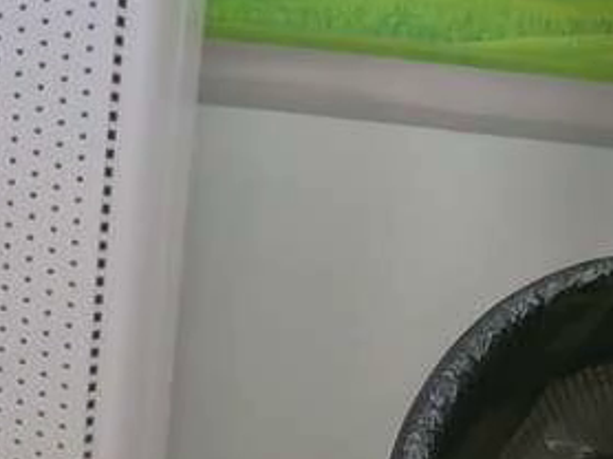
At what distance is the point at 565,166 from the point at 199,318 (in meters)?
0.545

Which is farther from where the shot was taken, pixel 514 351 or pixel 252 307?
pixel 252 307

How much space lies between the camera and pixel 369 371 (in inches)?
47.34

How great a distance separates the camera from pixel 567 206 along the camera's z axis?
3.929 ft

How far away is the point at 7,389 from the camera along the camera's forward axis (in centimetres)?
67.3

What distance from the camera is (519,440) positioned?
243mm

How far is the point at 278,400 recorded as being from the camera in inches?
47.44

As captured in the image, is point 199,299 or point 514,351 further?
point 199,299

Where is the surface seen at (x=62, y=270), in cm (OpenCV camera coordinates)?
(-18.7, 3.3, 67.5)

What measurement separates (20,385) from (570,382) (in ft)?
1.730

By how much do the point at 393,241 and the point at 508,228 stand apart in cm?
15.9

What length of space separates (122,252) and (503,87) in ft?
2.264

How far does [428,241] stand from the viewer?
120.1 centimetres

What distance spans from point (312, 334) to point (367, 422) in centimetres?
14.8

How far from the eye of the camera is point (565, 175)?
1.198 metres

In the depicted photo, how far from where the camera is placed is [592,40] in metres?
1.198

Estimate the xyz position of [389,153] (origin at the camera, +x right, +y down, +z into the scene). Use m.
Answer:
(0.113, -0.100, 1.202)

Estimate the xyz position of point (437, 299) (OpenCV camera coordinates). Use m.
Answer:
(0.183, 0.098, 1.200)

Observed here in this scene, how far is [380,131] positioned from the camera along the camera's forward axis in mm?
1203

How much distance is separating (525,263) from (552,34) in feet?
1.010
